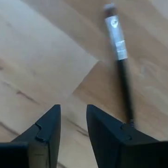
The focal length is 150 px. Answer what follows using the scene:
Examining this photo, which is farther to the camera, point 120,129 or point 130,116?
point 130,116

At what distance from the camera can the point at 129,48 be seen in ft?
0.388

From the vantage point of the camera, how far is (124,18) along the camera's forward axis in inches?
4.49

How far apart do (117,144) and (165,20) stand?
9.8cm

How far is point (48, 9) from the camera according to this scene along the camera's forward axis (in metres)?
0.108

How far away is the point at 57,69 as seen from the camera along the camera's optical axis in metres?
0.117

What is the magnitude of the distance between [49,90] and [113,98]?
0.052m

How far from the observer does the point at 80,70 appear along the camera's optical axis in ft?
0.388

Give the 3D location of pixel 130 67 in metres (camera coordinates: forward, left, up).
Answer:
(0.121, -0.035, 0.013)

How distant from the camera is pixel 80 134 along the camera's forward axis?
12.8cm

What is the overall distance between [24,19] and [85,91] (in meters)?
0.072

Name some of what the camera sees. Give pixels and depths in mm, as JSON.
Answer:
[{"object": "brush", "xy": [120, 59], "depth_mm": 119}]

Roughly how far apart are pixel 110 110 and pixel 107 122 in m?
0.049

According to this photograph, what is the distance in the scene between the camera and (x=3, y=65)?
11.2cm

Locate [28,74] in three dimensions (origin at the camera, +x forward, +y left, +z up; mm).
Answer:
(116, 44, 7)

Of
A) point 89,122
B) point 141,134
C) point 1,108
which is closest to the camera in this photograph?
point 141,134

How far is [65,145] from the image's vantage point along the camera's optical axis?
5.09 inches

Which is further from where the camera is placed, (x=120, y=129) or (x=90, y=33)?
(x=90, y=33)
